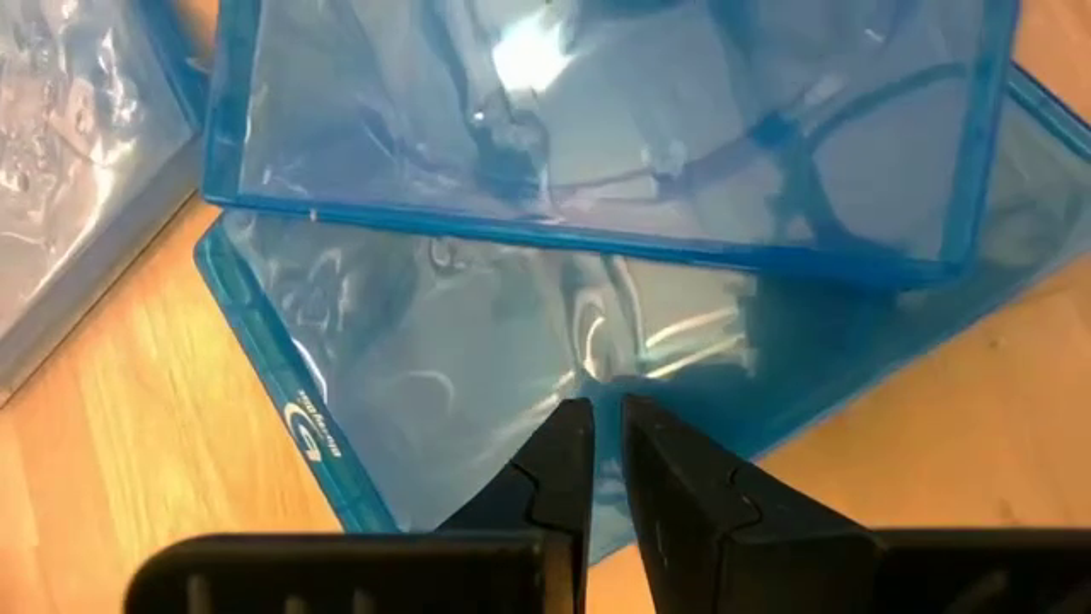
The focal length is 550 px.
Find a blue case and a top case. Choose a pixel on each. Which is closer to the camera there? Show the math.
Blue case: pixel (756, 135), depth ≈ 11.2 cm
Top case: pixel (104, 87), depth ≈ 18.8 cm
Comparison: 11.2 < 18.8
Answer: blue case
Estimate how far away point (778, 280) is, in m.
0.11
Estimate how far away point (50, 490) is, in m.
0.21
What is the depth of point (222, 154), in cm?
14.4
